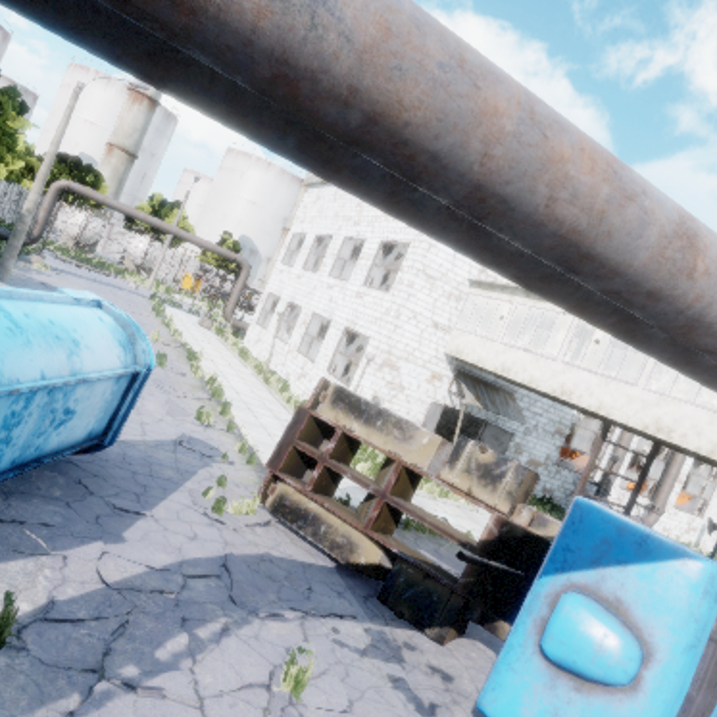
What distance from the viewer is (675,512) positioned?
3116cm

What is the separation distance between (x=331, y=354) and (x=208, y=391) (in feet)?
20.8

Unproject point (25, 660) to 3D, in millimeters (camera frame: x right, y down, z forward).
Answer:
(-3125, 2870, 6120)

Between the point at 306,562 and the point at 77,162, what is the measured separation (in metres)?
76.3

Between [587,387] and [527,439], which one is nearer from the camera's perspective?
[587,387]

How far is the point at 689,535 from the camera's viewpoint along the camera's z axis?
105 ft

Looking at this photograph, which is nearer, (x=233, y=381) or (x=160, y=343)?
(x=233, y=381)

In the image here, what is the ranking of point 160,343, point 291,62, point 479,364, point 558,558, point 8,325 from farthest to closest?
1. point 160,343
2. point 479,364
3. point 8,325
4. point 558,558
5. point 291,62

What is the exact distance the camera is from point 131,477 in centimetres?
1156

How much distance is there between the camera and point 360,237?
1121 inches

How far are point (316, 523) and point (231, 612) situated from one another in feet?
10.8

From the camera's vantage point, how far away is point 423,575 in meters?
10.1

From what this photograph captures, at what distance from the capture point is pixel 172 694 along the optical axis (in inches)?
249

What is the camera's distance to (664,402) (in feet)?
47.5

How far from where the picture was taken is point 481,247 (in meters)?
3.55

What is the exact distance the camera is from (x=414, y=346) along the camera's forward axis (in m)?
23.4

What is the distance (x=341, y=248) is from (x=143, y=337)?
65.9 ft

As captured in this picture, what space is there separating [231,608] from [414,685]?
8.74ft

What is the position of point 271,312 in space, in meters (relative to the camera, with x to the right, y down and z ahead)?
(-5.36, -2.94, 39.97)

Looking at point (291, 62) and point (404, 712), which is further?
point (404, 712)

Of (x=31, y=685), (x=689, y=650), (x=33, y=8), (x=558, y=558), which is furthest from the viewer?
(x=558, y=558)

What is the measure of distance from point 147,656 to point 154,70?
6139 mm

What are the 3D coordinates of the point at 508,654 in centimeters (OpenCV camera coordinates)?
(178, 347, 707)
